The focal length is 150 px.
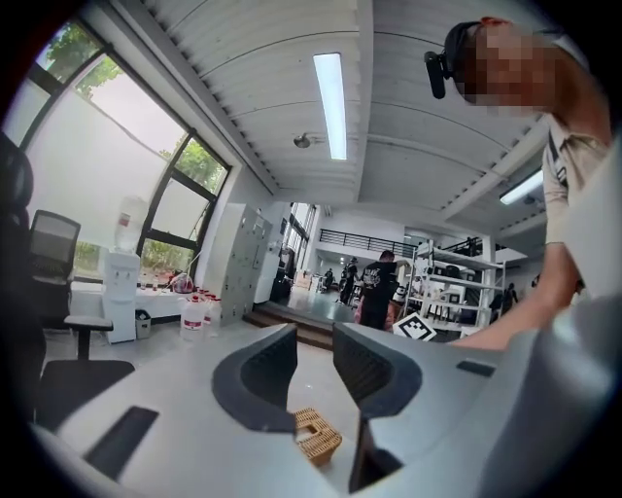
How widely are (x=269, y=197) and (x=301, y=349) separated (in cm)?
316.9

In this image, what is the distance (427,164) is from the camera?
64.89 inches

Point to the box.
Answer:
(318, 436)

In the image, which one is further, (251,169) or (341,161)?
(251,169)

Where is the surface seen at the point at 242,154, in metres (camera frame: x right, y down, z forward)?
(-1.189, -1.662, 2.082)

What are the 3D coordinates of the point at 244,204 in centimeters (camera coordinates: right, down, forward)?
(-102.0, -70.7, 202.6)

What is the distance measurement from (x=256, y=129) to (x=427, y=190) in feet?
9.993

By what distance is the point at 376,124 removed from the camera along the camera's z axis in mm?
1356

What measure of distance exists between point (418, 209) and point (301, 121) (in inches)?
110.45

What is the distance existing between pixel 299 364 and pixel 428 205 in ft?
11.965

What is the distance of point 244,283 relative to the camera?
227.6 centimetres

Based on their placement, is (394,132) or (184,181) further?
(184,181)

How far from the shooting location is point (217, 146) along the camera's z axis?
1773 millimetres

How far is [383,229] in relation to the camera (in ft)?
15.003

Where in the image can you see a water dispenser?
(121, 293)

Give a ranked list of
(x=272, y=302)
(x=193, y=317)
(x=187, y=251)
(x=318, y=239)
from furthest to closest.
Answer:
(x=318, y=239)
(x=272, y=302)
(x=187, y=251)
(x=193, y=317)

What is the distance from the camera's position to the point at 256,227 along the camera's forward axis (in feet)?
7.740

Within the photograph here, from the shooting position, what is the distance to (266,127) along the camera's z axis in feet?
5.606

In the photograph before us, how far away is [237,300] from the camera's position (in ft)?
7.046
